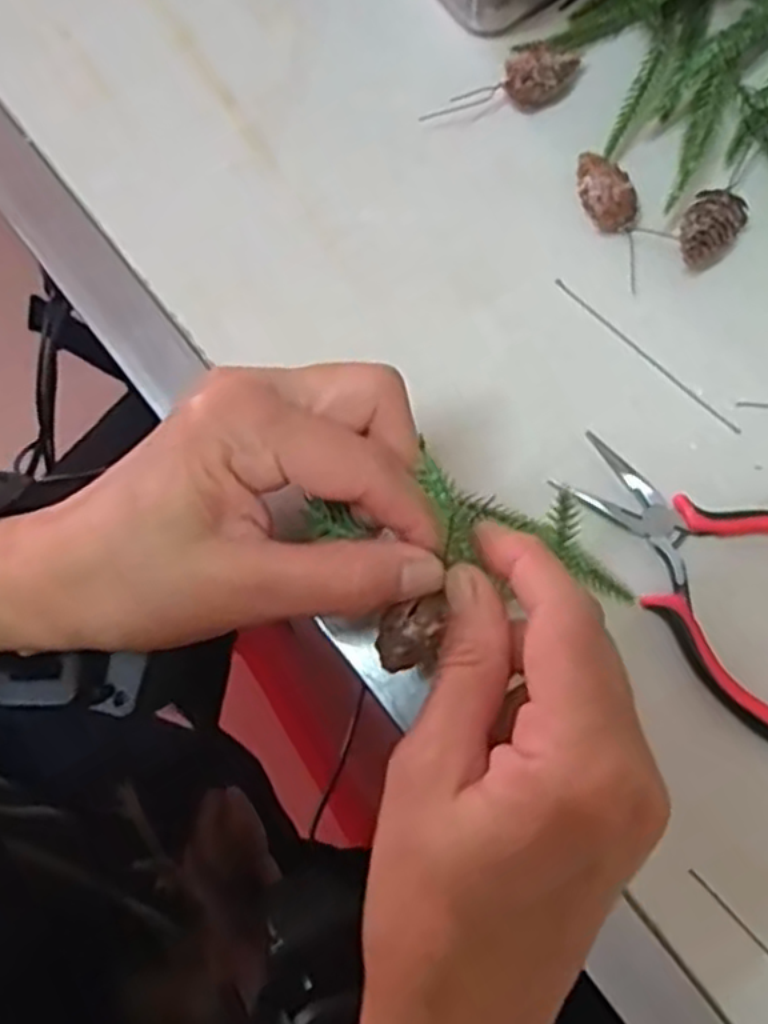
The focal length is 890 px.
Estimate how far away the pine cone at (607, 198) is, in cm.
38.3
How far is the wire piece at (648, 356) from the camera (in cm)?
37.7
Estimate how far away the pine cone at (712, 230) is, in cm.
37.8
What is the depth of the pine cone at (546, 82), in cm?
39.2
